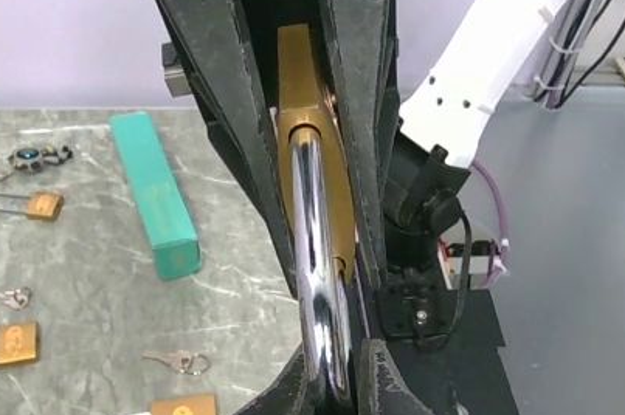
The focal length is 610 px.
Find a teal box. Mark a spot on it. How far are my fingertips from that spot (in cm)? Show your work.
Where the fingertips would meet: pixel (349, 351), depth ≈ 14.9 cm
Teal box: pixel (163, 209), depth ≈ 55.1 cm
Ahead = object depth - fingertip depth = 55.1 - 14.9 = 40.2 cm
Right of the fingertips ≈ -18.5 cm
Down from the fingertips ≈ -8.1 cm
Straight-line distance = √(ahead² + right² + down²) = √(40.2² + (-18.5)² + (-8.1)²) = 45.0 cm
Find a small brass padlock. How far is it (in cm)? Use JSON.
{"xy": [14, 341], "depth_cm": 49.6}
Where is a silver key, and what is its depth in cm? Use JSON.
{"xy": [183, 361], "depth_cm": 51.6}
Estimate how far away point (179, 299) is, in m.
0.553
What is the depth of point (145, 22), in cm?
66.9
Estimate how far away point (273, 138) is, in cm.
15.9
